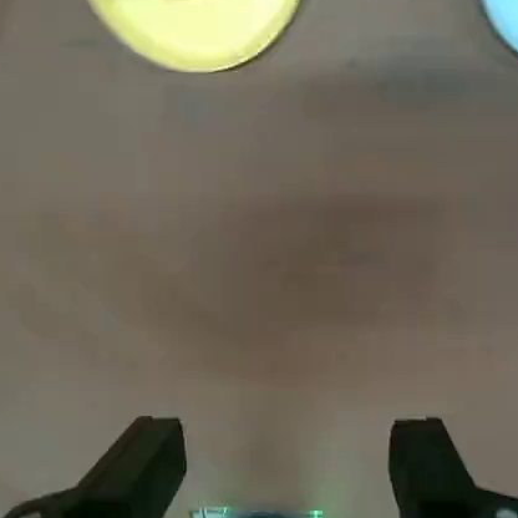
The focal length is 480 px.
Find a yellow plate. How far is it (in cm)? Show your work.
Pixel: (211, 31)
Endpoints: (106, 22), (288, 22)
Apparent size = 288 - 106 = 182 px
Real size: about 15.2 cm
Depth = focal length * real size / apparent size = 480 * 15.2 / 182 = 40.1 cm
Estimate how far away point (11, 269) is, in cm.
53.6
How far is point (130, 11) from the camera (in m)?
0.401
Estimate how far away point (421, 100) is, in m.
0.429
